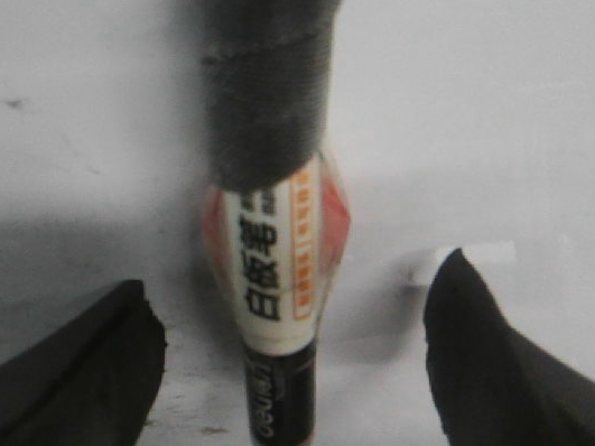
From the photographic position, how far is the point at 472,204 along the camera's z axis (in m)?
0.119

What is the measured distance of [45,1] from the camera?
0.090 metres

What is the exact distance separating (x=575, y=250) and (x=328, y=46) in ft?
0.272

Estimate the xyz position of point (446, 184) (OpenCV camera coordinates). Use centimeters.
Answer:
(3.1, -0.8, 11.6)

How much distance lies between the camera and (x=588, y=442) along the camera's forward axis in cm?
6.2

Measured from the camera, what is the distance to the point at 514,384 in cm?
7.8

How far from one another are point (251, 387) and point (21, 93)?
0.229ft

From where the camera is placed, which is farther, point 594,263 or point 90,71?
point 594,263

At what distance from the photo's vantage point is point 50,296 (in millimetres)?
125

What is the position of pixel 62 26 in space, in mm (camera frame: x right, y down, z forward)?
(-40, -33, 92)

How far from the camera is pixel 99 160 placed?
0.351ft

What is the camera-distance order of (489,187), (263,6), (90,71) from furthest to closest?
(489,187) > (90,71) > (263,6)

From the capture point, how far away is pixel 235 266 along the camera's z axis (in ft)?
0.310

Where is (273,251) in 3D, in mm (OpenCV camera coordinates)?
(-4, 5, 90)

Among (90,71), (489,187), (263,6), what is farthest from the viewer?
(489,187)

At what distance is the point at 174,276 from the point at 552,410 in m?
0.081

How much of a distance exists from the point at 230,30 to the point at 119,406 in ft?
0.210

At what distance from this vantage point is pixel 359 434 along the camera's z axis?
0.162m

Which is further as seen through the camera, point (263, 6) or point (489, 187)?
point (489, 187)

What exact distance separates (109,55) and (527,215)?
9.2cm

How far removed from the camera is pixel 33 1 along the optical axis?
90 millimetres

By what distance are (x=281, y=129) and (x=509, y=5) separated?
0.049m

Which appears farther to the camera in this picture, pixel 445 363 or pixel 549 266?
pixel 549 266
